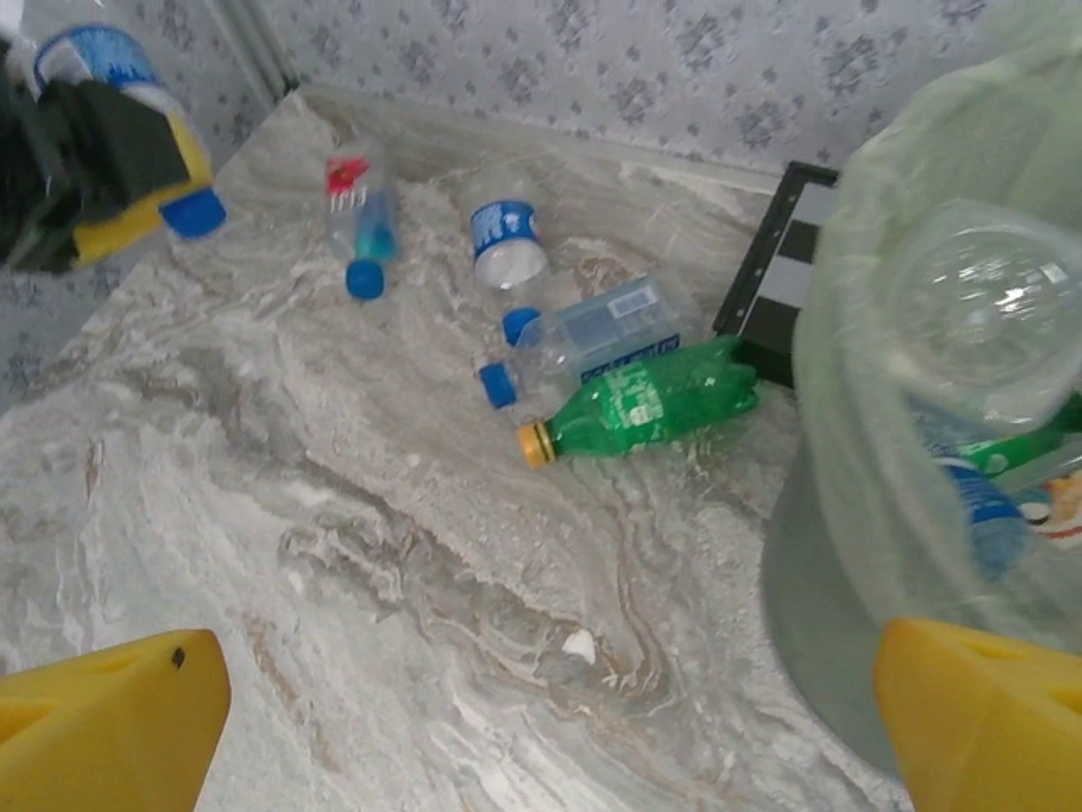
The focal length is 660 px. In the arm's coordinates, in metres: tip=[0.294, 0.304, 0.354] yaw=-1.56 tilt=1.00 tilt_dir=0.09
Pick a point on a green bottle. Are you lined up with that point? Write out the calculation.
Green bottle: pixel (641, 405)
Spot straight below the gripper: (627, 769)
Error right in the picture ≈ 0.027 m
Error up in the picture ≈ 0.202 m
Picture right, in the arm's axes = (cos(yaw), sin(yaw)) = (cos(-1.56), sin(-1.56)) = (0.011, -1.000)
Picture up, in the arm's axes = (-sin(yaw), cos(yaw)) = (1.000, 0.011)
Move = error right × picture right + error up × picture up = 0.027 × (0.011, -1.000) + 0.202 × (1.000, 0.011) = (0.202, -0.025) m
Target = tip + move = (0.294, 0.304) + (0.202, -0.025) = (0.496, 0.279) m
Distance to move = √(0.202² + (-0.025)²) = 0.204 m
Lined up (within 0.02 m)? 0.204 ≥ 0.02, so no
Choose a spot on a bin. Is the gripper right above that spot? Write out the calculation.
Bin: pixel (873, 322)
Spot straight below the gripper: (627, 769)
Error right in the picture ≈ 0.080 m
Error up in the picture ≈ 0.088 m
Picture right, in the arm's axes = (cos(yaw), sin(yaw)) = (cos(-1.56), sin(-1.56)) = (0.011, -1.000)
Picture up, in the arm's axes = (-sin(yaw), cos(yaw)) = (1.000, 0.011)
Move = error right × picture right + error up × picture up = 0.080 × (0.011, -1.000) + 0.088 × (1.000, 0.011) = (0.089, -0.079) m
Target = tip + move = (0.294, 0.304) + (0.089, -0.079) = (0.383, 0.225) m
Distance to move = √(0.089² + (-0.079)²) = 0.119 m
Lined up (within 0.02 m)? 0.119 ≥ 0.02, so no
